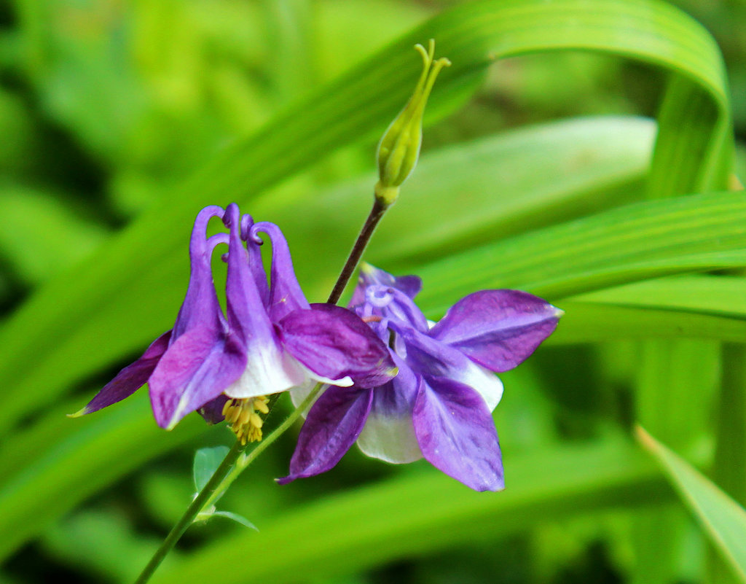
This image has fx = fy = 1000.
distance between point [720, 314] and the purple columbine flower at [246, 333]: 10.6 cm.
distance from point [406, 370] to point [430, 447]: 1.3 cm.
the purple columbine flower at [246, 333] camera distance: 13.9 cm.
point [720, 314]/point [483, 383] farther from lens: Point [720, 314].
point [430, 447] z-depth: 14.3 cm.
